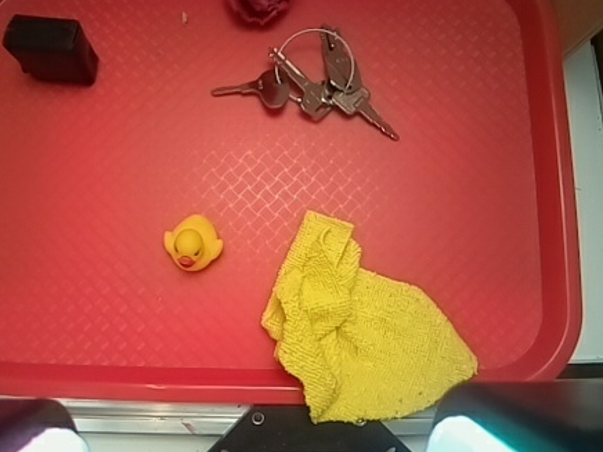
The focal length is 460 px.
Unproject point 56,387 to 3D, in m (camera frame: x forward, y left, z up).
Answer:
(0.260, 0.152, -0.100)

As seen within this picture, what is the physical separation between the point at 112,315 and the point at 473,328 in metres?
0.237

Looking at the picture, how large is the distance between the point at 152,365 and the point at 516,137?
29.3cm

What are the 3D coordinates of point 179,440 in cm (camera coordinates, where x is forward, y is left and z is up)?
(28.0, 7.9, -14.0)

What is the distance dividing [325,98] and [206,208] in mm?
111

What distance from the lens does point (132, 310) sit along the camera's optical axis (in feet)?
0.935

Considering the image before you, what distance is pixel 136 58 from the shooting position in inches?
12.42

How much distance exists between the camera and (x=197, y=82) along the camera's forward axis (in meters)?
0.318

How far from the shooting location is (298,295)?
28.0 cm

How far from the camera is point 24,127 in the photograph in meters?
0.299

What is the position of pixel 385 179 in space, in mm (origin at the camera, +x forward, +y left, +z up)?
(318, -56, 32)

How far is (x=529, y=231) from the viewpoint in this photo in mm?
325

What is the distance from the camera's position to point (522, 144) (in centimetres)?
33.4

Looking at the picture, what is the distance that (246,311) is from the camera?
0.293 m

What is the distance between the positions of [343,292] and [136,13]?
24.5cm

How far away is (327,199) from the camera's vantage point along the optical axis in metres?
0.311

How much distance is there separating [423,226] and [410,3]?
0.163m

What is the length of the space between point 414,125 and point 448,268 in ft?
0.331
